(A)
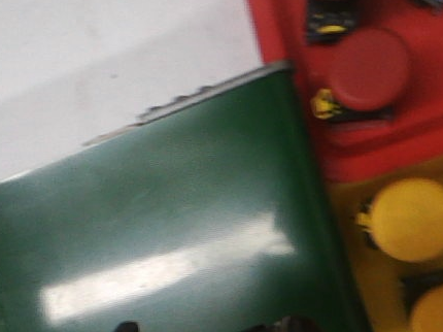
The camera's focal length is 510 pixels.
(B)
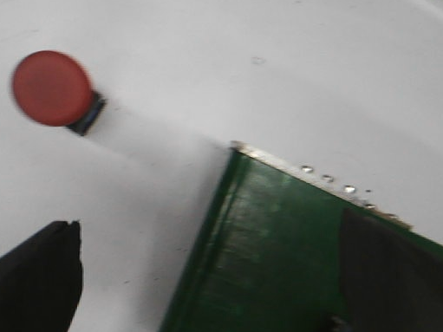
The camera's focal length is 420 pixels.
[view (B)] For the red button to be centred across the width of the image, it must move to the right.
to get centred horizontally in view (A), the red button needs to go left.
